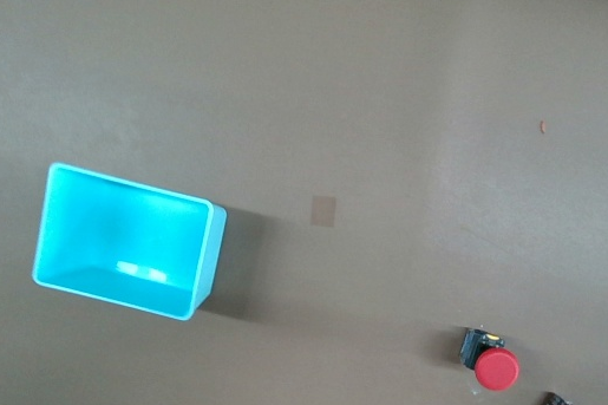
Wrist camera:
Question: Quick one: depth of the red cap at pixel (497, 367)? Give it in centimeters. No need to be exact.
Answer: 40 cm.

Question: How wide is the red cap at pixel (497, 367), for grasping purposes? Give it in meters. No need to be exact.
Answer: 0.04 m.

